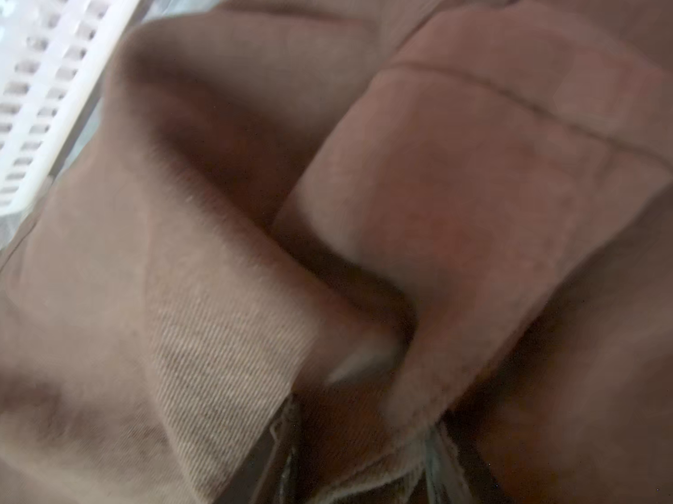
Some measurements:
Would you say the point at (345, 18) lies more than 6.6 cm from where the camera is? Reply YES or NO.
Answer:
YES
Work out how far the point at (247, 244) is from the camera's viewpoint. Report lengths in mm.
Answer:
about 91 mm
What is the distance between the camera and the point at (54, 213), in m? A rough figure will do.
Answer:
about 0.14 m
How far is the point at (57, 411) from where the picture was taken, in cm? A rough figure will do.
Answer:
about 14 cm
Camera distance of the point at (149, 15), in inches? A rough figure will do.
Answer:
about 5 in
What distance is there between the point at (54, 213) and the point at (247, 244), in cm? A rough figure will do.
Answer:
about 11 cm
